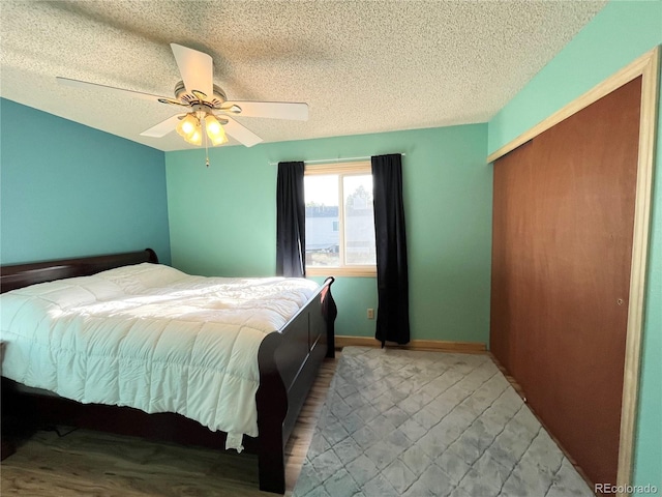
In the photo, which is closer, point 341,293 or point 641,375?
point 641,375

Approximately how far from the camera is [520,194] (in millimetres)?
2154

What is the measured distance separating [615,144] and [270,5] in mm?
1774

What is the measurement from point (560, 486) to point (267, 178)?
3.44m

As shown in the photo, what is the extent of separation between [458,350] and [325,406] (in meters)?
1.71

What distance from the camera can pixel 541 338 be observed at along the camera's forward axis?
1874mm

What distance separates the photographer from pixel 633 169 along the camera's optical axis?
1131 millimetres

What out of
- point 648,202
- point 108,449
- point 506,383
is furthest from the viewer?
point 506,383

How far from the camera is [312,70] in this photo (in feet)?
5.62

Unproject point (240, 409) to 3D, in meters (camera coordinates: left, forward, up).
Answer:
(0.45, 1.28, -0.81)

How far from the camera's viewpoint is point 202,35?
1379 millimetres

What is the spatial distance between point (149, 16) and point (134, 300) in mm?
1808

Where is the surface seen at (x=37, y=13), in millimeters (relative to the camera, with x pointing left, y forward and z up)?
(1413, 1228, 1129)

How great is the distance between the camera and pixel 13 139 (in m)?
1.99

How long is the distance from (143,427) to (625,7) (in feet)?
10.5

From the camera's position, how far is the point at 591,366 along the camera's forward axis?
1394 mm

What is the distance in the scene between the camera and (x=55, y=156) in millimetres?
2246

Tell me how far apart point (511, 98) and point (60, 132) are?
396cm

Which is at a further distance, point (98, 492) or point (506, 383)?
point (506, 383)

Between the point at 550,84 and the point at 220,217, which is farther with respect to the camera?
the point at 220,217

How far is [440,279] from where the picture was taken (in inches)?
113

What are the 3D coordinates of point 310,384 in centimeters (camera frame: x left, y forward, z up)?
(16, 207, -111)

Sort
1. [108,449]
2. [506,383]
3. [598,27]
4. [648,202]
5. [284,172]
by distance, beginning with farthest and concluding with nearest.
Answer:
[284,172] → [506,383] → [108,449] → [598,27] → [648,202]
